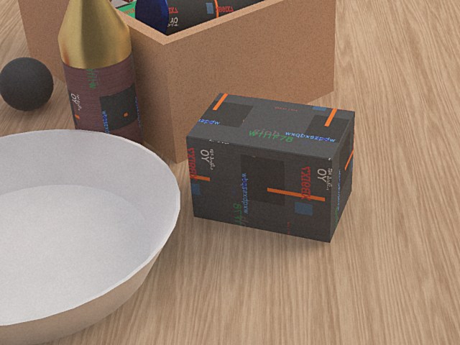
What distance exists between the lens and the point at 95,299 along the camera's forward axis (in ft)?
1.694

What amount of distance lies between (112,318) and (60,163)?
187 mm

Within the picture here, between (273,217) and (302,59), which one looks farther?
(302,59)

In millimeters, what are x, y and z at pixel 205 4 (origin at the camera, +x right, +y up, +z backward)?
(-24, 160, -748)

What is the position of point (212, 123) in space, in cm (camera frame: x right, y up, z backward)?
(-1.4, 3.8, -62.1)

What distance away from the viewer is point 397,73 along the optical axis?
2.759 ft

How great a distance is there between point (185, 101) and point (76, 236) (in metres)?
0.154

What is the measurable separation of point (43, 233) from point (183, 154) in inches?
5.97

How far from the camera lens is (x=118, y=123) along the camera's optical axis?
27.08 inches

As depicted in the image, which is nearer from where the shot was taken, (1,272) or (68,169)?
(1,272)

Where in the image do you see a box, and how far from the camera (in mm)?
(272, 165), 594 mm

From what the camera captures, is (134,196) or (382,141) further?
(382,141)

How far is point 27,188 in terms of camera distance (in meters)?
0.694

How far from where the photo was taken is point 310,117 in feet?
2.037

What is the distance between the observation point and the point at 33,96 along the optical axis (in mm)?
787

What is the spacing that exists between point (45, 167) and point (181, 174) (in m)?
0.120

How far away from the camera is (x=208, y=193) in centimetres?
63.3

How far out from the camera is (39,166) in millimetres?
695
